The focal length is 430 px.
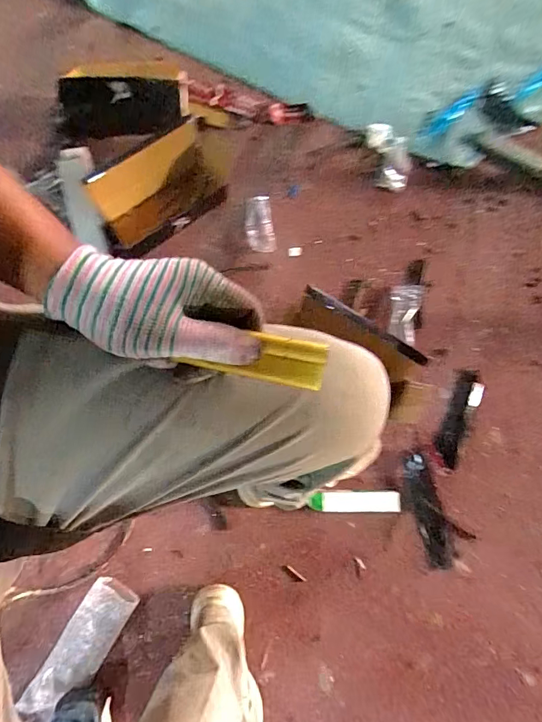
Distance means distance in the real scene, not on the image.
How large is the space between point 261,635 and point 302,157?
102.2 centimetres

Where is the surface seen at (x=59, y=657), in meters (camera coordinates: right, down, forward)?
(-0.378, 0.530, 0.766)

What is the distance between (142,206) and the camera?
101.4 centimetres

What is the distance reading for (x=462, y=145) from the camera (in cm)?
102.6

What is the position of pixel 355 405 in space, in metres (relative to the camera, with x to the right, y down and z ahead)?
(0.066, 0.035, 0.336)

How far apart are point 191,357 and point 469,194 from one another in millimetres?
971

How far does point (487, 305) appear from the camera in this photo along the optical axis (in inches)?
37.49

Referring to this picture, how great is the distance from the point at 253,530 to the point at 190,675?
0.277 metres

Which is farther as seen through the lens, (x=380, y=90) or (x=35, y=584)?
(x=380, y=90)

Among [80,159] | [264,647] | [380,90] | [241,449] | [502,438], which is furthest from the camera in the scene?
[380,90]

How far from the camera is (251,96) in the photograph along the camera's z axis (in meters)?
1.044

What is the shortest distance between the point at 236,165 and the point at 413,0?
0.707 meters

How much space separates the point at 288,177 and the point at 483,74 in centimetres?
57.7

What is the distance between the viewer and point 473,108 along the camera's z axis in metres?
1.040

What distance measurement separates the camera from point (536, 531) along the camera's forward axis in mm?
856

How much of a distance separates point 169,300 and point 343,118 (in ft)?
3.647

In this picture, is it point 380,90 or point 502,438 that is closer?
point 502,438

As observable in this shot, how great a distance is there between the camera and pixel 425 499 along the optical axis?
85.0 cm

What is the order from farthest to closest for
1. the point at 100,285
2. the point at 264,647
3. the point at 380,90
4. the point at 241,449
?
1. the point at 380,90
2. the point at 264,647
3. the point at 241,449
4. the point at 100,285

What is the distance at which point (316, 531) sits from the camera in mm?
835

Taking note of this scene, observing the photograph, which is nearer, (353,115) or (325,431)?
(325,431)

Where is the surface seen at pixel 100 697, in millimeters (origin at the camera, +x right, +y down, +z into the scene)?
(-302, 598, 761)

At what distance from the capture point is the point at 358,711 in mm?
784
